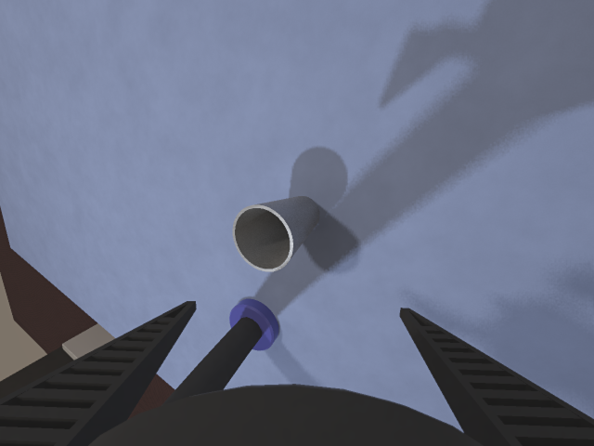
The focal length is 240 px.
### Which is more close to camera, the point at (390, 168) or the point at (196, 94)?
The point at (390, 168).

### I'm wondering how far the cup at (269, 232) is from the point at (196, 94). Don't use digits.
Twenty-three centimetres.

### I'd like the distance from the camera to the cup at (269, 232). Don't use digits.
Twenty-eight centimetres.

